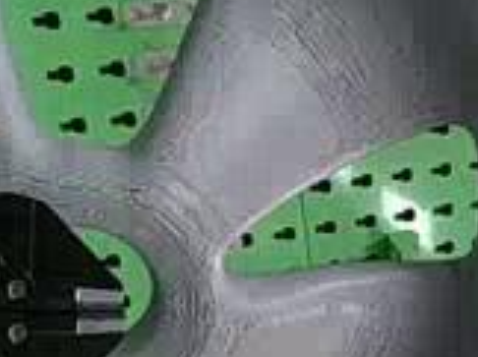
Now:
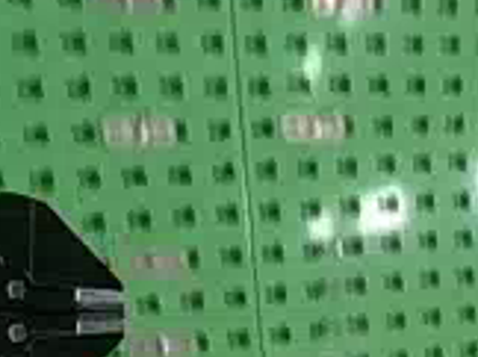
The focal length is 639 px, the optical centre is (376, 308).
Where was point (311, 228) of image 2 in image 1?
out of view
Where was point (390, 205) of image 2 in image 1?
out of view
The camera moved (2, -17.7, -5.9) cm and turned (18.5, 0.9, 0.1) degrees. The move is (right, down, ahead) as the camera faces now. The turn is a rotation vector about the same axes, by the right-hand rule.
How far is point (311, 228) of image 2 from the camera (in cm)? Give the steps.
Same point in image 1: out of view, so can't triangulate
Depth by eye: about 78.3 cm
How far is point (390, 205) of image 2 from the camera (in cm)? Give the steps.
Same point in image 1: out of view, so can't triangulate
Depth by eye: about 80.8 cm
